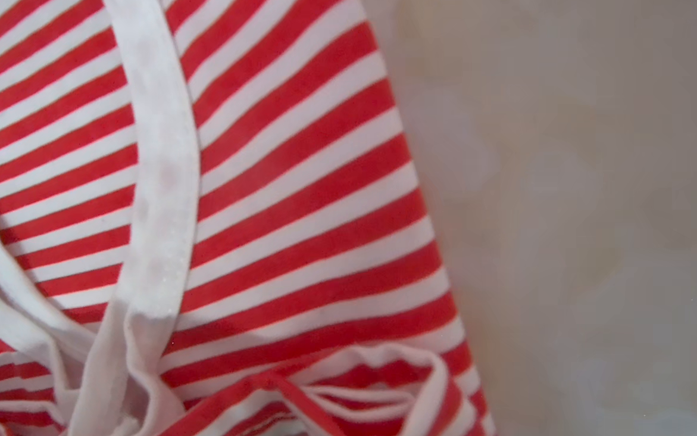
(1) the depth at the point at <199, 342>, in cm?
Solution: 9.7
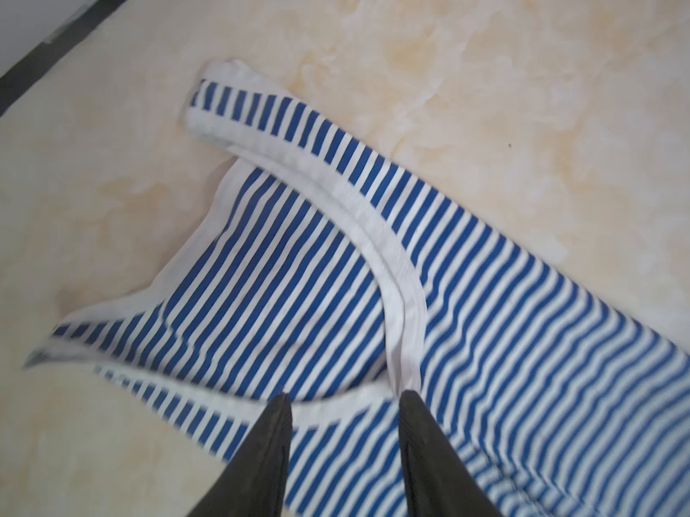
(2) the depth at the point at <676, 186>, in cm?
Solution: 16.4
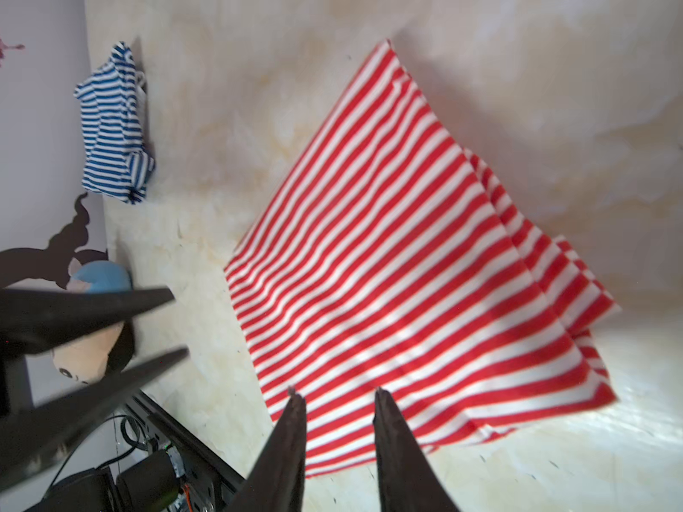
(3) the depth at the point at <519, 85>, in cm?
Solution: 13.0
